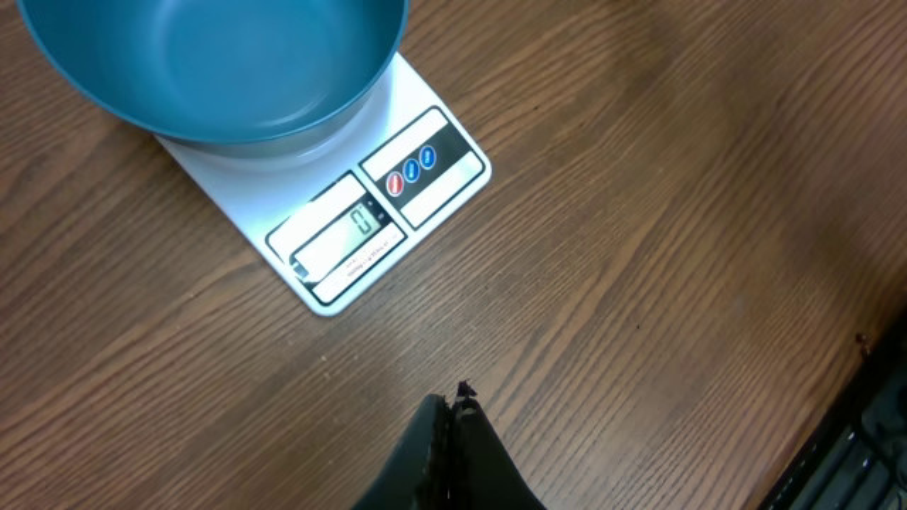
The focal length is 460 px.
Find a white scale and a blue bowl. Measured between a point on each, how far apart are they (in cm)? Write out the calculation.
White scale: pixel (332, 206), depth ≈ 28.2 cm
Blue bowl: pixel (218, 71), depth ≈ 26.3 cm
Offset in the image plane ≈ 9.7 cm
Depth offset = 28.2 - 26.3 = 1.9 cm
Straight-line distance = sqrt(offset in the image plane^2 + depth offset^2) = sqrt(9.7^2 + 1.9^2) = 9.9 cm
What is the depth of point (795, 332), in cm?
36.3
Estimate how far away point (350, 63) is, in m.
0.274
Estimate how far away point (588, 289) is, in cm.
33.1
